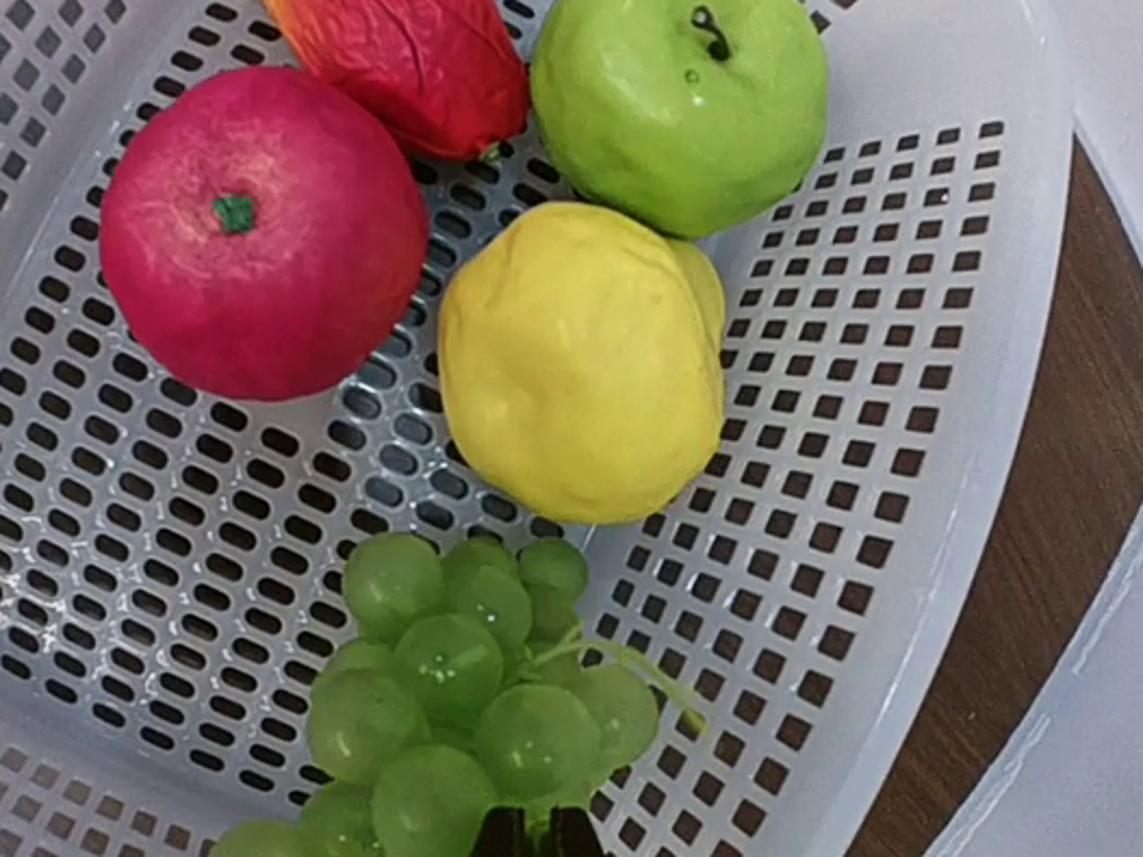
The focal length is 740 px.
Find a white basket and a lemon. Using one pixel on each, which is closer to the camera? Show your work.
White basket: pixel (83, 552), depth ≈ 17.8 cm
Lemon: pixel (584, 322), depth ≈ 14.5 cm
Comparison: 14.5 < 17.8
Answer: lemon
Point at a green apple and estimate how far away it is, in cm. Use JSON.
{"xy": [679, 61], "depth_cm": 14.3}
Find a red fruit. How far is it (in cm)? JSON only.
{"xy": [265, 220], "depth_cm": 12.4}
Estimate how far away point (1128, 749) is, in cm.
25.4
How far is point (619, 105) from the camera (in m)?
0.148
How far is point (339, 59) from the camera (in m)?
0.153
